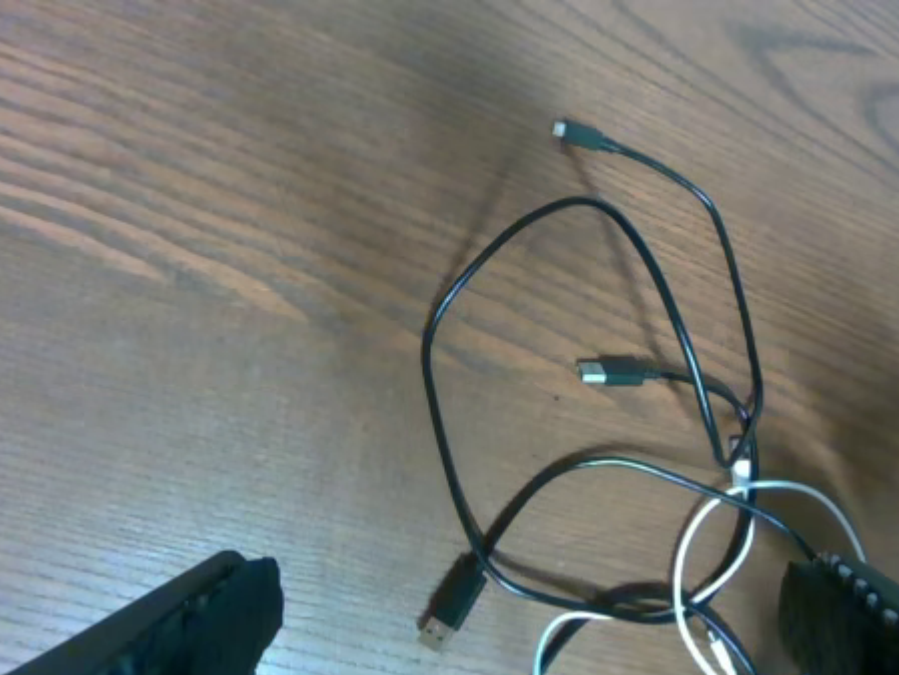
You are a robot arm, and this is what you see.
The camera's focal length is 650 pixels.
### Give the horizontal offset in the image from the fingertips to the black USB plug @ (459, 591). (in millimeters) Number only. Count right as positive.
-36

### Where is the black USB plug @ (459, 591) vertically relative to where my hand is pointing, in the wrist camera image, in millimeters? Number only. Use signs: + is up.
-160

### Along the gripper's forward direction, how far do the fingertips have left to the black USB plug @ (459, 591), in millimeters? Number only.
156

